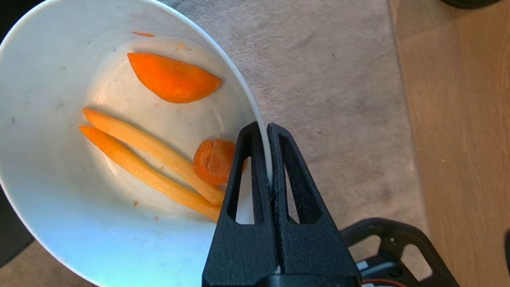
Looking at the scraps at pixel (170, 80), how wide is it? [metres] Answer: 0.020 metres.
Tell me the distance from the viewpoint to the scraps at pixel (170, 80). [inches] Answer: 5.5 inches.
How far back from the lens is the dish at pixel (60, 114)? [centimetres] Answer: 14.4 centimetres.
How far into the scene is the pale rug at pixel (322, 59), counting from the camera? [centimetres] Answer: 71.9 centimetres.
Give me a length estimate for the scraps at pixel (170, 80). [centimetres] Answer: 4.0 centimetres.
